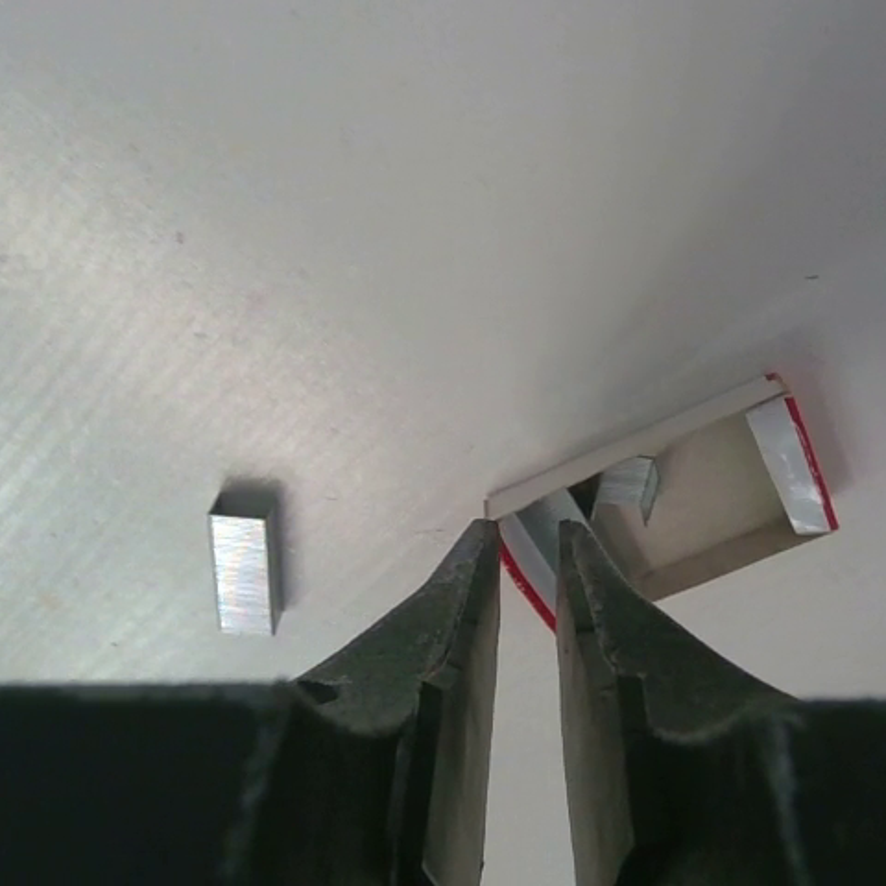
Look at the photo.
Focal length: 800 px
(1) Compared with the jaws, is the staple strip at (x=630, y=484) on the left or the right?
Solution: right
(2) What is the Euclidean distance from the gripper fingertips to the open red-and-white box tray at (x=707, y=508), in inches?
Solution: 1.9
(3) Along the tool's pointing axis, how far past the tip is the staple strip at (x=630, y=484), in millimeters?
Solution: 20
